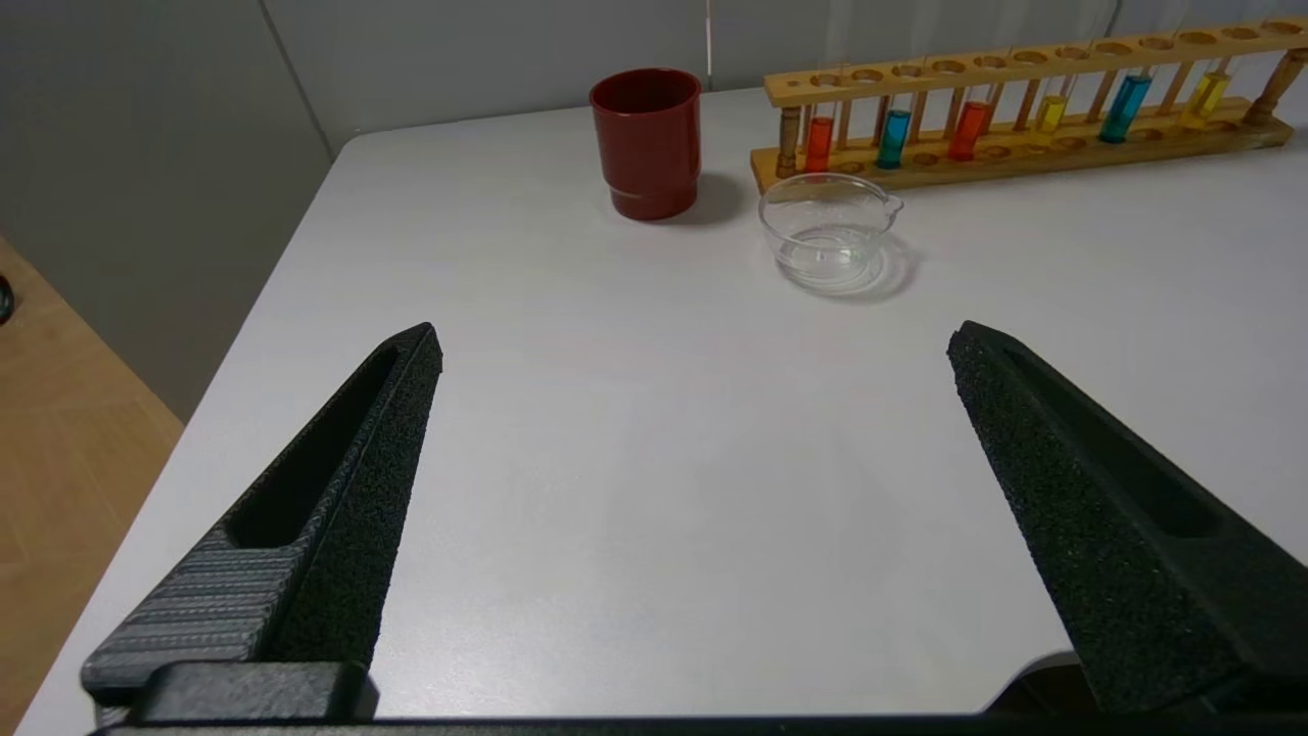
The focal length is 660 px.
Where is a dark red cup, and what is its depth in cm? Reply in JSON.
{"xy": [628, 134], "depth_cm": 46.0}
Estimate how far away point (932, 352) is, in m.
0.384
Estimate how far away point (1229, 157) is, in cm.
48.8
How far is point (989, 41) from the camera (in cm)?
65.3
